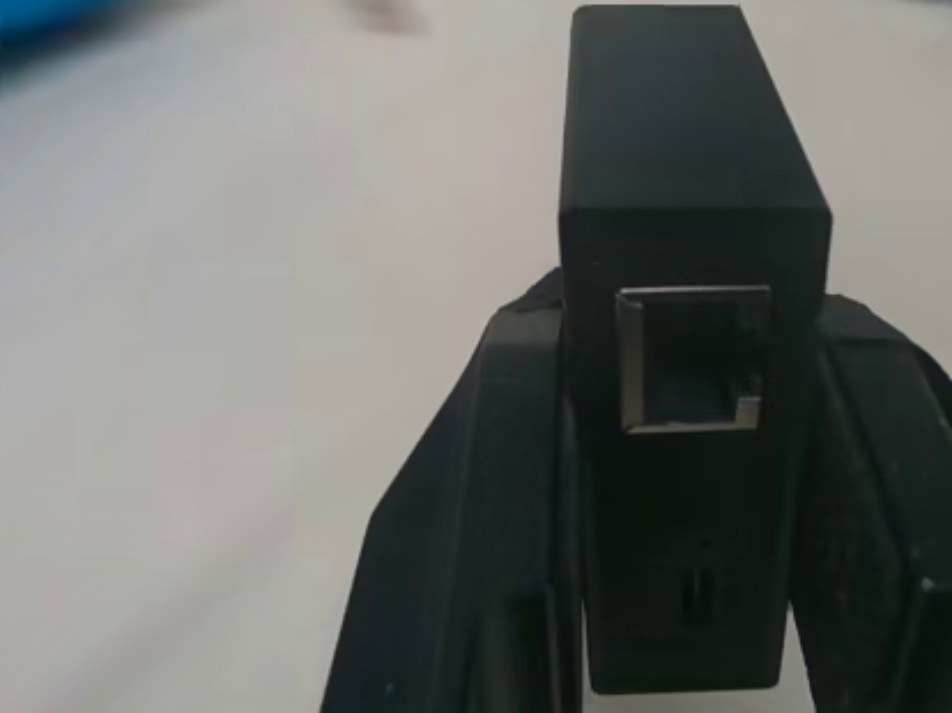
- Let me know the depth of the small black box at (688, 341). Reply in plain English.
- The camera is 6.9 cm from the small black box at (688, 341).
- Check whether the width of the small black box at (688, 341) is under 4 cm.
- yes
- The small black box at (688, 341) — real length? Reply in plain English.
- Roughly 7.0 cm.
